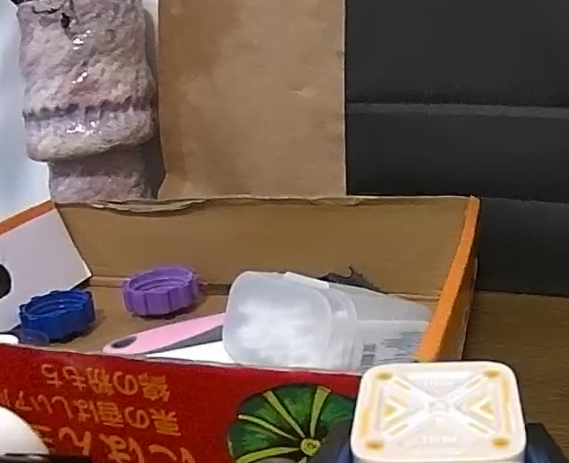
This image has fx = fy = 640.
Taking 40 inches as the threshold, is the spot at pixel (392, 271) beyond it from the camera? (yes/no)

no

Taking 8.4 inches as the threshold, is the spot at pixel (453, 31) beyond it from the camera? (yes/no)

yes

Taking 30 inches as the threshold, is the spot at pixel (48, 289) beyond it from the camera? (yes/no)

no

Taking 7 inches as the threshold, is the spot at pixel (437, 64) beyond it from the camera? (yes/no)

yes

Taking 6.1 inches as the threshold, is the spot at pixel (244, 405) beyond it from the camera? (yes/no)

yes

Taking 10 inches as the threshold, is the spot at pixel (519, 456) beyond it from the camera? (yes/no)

no

